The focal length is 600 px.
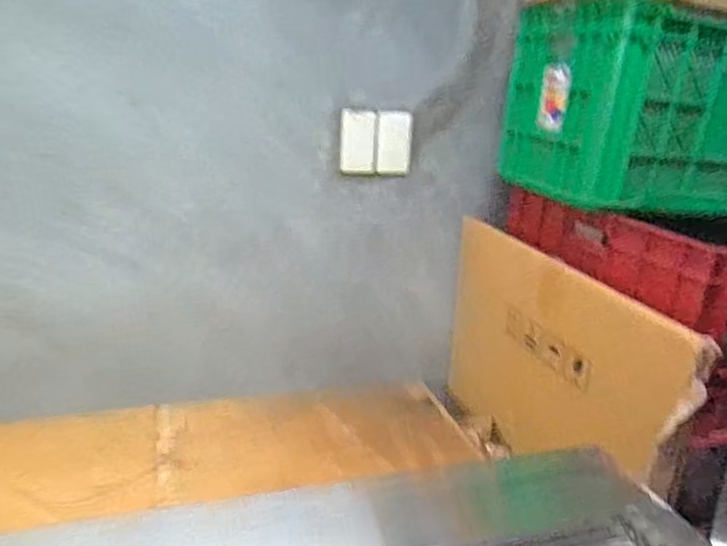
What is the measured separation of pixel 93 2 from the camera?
98.3 centimetres

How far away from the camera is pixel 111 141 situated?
1059mm

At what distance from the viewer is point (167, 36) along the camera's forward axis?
101.7 cm

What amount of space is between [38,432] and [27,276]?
0.285 meters

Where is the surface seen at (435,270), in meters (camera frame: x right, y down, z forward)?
(0.164, -0.004, 1.336)

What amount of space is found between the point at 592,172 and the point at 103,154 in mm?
814

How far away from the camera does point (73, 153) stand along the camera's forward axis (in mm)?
1056

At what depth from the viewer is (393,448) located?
1162 millimetres

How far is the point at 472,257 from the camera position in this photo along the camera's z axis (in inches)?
49.38

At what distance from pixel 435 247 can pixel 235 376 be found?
50.4 centimetres

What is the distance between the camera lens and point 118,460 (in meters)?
1.041

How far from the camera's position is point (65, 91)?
1025 millimetres

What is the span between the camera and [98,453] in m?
1.056

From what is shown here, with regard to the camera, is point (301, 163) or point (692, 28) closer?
point (692, 28)

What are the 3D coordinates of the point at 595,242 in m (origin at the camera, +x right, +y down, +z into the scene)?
(0.405, -0.052, 1.030)

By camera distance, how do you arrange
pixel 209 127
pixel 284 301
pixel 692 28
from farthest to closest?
pixel 284 301, pixel 209 127, pixel 692 28

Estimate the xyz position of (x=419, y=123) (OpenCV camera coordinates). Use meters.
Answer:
(0.113, -0.294, 1.203)

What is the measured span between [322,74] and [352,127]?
0.113 meters

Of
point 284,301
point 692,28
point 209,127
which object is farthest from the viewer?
point 284,301

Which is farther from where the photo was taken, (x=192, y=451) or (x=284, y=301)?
(x=284, y=301)

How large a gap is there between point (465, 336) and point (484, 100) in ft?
1.615

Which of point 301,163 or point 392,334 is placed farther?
point 392,334

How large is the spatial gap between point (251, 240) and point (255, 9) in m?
0.396
